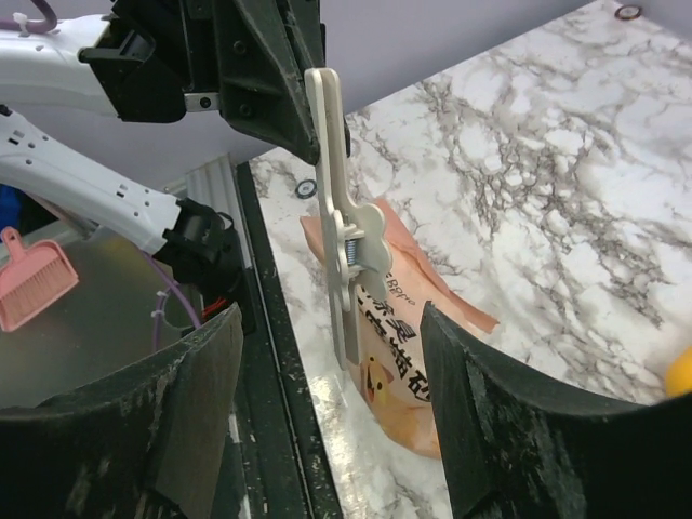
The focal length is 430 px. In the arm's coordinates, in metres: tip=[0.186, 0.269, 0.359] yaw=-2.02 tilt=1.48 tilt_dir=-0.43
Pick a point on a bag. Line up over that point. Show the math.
Bag: pixel (390, 378)
Going straight down, the gripper lands at: (422, 455)
Offset right in the picture ≈ -0.014 m
Offset up in the picture ≈ 0.050 m
Picture right, in the arm's axes = (cos(yaw), sin(yaw)) = (cos(-2.02), sin(-2.02)) = (-0.434, -0.901)
Picture up, in the arm's axes = (-sin(yaw), cos(yaw)) = (0.901, -0.434)
Move = offset right × picture right + offset up × picture up = -0.014 × (-0.434, -0.901) + 0.050 × (0.901, -0.434) = (0.051, -0.009) m
Goal = tip + move = (0.186, 0.269) + (0.051, -0.009) = (0.237, 0.260) m
Length of the move = √(0.051² + (-0.009)²) = 0.052 m
Lined up before moving (within 0.02 m)? 0.052 ≥ 0.02, so no
